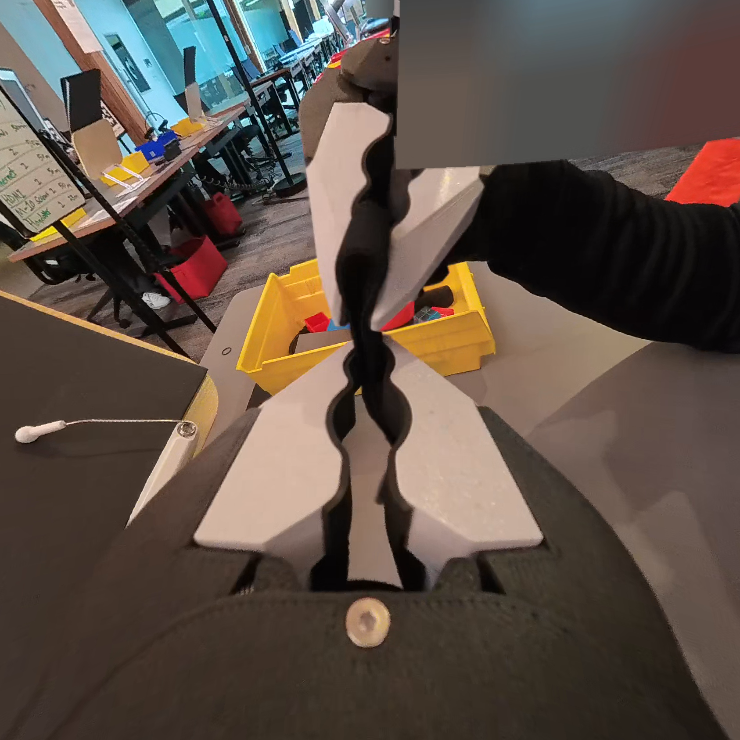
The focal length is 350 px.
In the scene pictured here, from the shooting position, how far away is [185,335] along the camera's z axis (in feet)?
7.437

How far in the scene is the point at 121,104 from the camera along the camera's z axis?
3.409 meters

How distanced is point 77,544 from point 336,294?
0.731ft

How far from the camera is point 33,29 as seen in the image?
4.657 metres

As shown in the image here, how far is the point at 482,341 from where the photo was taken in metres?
0.387

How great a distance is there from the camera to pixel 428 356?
408 mm

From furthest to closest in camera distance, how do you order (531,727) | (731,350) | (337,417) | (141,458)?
(731,350)
(141,458)
(337,417)
(531,727)

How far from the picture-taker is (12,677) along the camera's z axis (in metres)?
0.164

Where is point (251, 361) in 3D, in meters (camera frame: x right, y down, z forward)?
(-0.149, -0.012, 0.443)

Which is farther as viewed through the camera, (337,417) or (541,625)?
(337,417)

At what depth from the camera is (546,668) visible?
0.044 m

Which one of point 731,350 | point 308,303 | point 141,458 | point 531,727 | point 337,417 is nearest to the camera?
point 531,727

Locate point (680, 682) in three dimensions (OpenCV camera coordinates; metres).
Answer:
(0.041, 0.041, 0.046)

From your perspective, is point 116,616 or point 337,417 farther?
point 337,417

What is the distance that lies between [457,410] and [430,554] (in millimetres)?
38

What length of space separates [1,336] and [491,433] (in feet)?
1.103

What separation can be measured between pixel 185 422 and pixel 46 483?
0.081 m

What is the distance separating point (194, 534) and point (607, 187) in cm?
31.4

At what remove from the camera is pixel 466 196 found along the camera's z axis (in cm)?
11.8

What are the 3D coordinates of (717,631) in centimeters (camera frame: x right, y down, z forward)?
(22.5, 17.0, 22.7)

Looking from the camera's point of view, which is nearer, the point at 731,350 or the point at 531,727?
the point at 531,727

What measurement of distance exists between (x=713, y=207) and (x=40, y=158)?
1.400 m

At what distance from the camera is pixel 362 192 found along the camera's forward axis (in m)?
0.118
